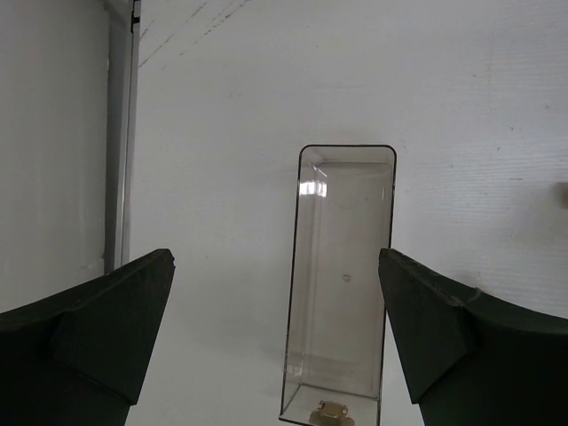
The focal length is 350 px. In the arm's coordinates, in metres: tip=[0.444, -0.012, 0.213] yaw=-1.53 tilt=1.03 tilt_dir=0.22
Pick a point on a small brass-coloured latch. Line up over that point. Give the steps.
Small brass-coloured latch: at (330, 413)
Spot straight below the gripper: (338, 256)
Offset right in the image ~ -0.005 m
Offset up in the image ~ -0.133 m
Image right, in the arm's axes = (cos(yaw), sin(yaw)) = (cos(-1.53), sin(-1.53)) = (0.041, -0.999)
Image up, in the arm's axes = (-sin(yaw), cos(yaw)) = (0.999, 0.041)
Move = offset right * image right + offset up * image up = -0.005 * (0.041, -0.999) + (-0.133) * (0.999, 0.041) = (-0.133, 0.000) m
Goal = tip + move = (0.444, -0.012) + (-0.133, 0.000) = (0.311, -0.012) m
Distance to move = sqrt((-0.133)**2 + 0.000**2) = 0.133 m
Already lined up (within 0.02 m)? 0.133 >= 0.02, so no
